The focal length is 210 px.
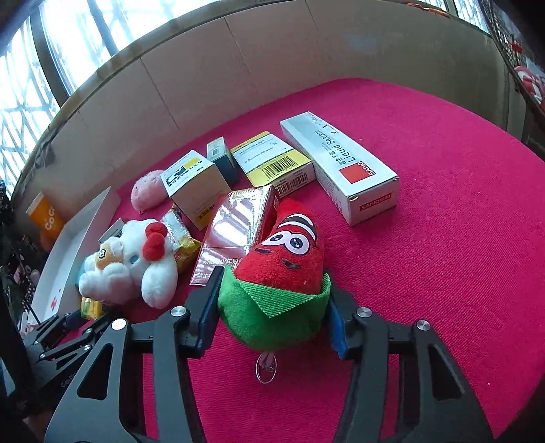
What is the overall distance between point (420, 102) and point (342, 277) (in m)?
0.32

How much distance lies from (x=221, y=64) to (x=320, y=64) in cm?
23.0

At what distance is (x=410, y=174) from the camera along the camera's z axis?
5.93 inches

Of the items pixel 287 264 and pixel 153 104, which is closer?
pixel 287 264

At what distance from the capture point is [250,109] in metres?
0.43

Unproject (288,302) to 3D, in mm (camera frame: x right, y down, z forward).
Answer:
(8, 33, 83)

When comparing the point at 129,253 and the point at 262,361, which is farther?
the point at 129,253

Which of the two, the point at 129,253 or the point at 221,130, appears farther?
the point at 221,130

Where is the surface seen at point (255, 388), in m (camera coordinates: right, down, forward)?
(-0.008, 0.092, 0.090)

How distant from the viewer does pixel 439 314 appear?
3.12 inches

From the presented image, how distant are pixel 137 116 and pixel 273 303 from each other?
0.48 meters

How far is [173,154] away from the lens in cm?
41.8

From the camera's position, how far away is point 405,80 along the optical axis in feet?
1.45

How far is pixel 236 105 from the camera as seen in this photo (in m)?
0.41

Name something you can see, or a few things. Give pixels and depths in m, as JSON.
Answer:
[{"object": "red strawberry plush", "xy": [283, 262], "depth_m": 0.095}, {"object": "red shiny pack", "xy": [235, 228], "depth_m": 0.146}, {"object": "yellow-white box", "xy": [273, 160], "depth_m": 0.196}, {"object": "long grey box", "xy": [341, 170], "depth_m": 0.142}]

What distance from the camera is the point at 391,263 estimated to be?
11.3cm

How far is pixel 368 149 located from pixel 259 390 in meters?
0.23

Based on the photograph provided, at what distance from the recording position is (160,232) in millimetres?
155
